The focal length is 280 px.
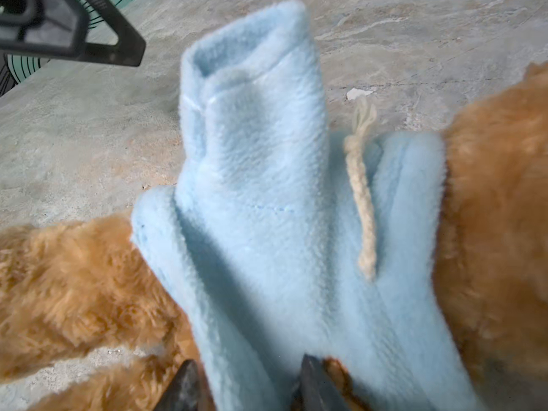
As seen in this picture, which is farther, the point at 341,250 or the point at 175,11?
the point at 175,11

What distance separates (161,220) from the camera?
0.09 metres

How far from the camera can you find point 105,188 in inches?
10.64

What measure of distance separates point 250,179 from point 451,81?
0.763 feet

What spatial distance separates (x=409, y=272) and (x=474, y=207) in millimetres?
29

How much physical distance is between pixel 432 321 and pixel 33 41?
0.14 meters

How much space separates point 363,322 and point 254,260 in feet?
0.12

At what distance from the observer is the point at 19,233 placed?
102 millimetres

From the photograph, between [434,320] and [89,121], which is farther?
[89,121]

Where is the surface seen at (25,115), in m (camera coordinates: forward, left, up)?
(0.406, 0.382, 0.130)

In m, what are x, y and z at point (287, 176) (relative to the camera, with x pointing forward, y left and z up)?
(0.083, -0.004, 0.008)

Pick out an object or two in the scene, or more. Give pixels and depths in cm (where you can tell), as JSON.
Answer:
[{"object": "cream cord", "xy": [363, 207]}, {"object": "sleeve", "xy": [248, 72], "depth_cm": 8.0}]

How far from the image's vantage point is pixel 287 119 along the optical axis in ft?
0.27

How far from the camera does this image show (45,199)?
0.28 m

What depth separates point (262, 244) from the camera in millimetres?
87

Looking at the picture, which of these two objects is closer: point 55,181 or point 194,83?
point 194,83

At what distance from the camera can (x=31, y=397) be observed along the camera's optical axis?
173 millimetres

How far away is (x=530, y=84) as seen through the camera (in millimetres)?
100
